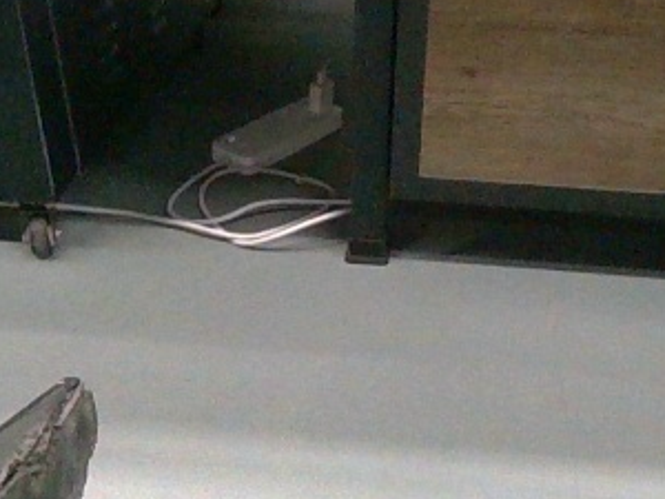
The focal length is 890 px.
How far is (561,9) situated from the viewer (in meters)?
0.82

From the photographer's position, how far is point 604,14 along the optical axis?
0.82 m

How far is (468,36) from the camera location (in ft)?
2.78

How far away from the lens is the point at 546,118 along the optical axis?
884 millimetres

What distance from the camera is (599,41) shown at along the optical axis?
0.83m

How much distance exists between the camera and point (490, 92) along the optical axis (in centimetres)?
87.7

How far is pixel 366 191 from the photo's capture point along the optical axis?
984 millimetres

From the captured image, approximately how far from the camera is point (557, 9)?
2.703 ft
